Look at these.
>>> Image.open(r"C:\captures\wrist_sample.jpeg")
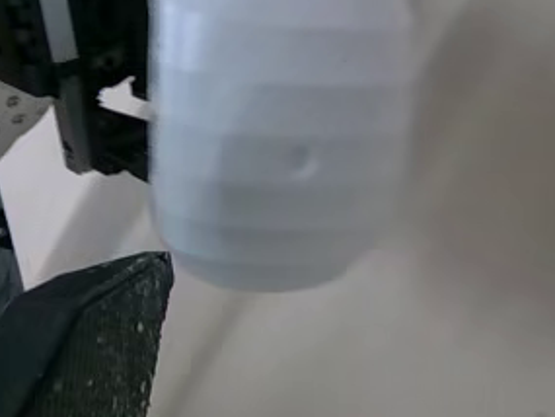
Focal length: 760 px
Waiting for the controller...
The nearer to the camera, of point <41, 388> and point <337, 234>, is point <41, 388>.
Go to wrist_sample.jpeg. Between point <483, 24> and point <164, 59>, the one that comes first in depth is point <164, 59>.
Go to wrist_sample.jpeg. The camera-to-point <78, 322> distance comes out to 72 mm.
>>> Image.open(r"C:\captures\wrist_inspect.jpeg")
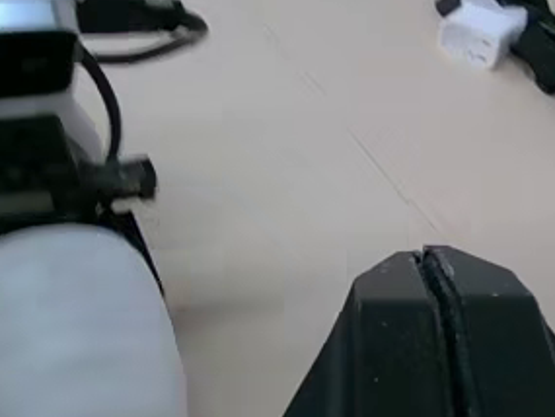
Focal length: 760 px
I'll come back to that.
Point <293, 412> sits 70 mm from the camera.
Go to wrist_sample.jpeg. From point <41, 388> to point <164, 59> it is 81 mm.
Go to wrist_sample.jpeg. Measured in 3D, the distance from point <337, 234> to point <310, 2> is 42 mm.
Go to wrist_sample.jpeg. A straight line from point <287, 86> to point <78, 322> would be 69 mm long.
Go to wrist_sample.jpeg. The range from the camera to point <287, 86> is 130 mm.
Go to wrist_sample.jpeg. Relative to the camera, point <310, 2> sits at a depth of 130 mm.
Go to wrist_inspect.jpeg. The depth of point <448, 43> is 598 mm.
